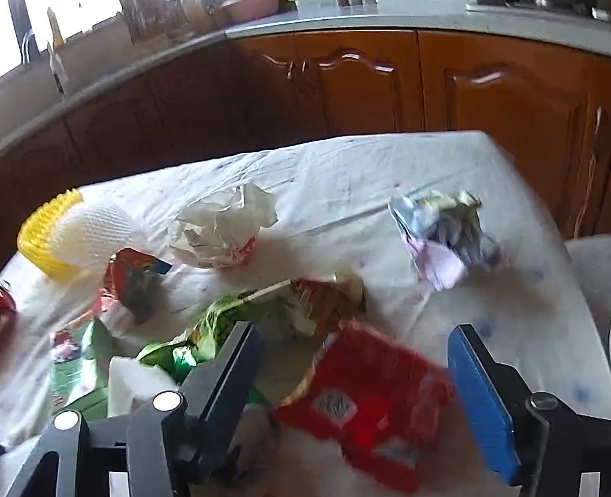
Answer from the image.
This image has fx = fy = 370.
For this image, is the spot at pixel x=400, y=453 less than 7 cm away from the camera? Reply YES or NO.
NO.

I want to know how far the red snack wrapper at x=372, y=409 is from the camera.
13.6 cm.

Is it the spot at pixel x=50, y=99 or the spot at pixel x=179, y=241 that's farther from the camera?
The spot at pixel x=50, y=99.

